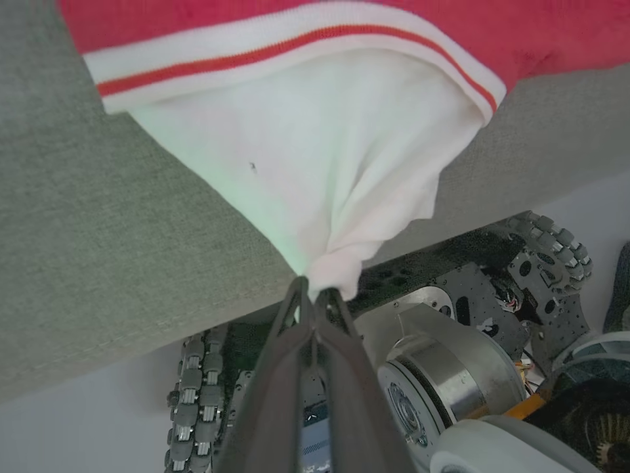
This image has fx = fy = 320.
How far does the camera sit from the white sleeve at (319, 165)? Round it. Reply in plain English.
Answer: Relative to the camera, the white sleeve at (319, 165) sits at a depth of 5 in.
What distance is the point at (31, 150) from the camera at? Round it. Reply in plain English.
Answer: Measured from the camera, the point at (31, 150) is 4 in away.
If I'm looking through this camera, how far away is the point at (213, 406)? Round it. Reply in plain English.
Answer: The point at (213, 406) has a depth from the camera of 14 in.
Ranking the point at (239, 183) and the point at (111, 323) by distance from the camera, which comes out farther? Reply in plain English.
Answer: From the camera's viewpoint, the farther of the point at (239, 183) and the point at (111, 323) is the point at (111, 323).
